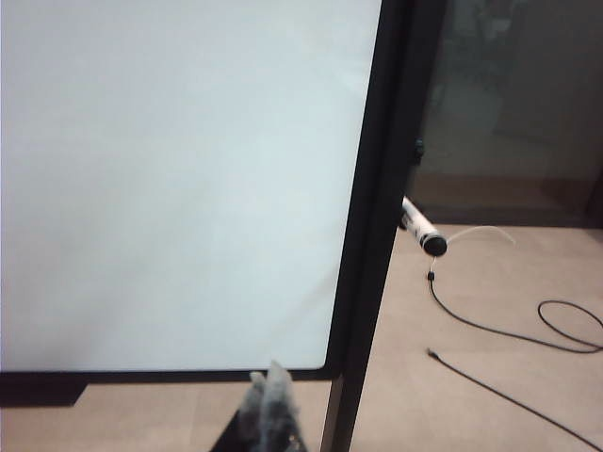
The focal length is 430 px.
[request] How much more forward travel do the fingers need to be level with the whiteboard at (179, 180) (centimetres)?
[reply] 21.0
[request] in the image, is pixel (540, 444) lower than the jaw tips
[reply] yes
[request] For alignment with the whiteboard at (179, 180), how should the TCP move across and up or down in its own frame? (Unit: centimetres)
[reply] left 8.5; down 4.9
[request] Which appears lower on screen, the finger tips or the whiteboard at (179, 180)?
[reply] the finger tips
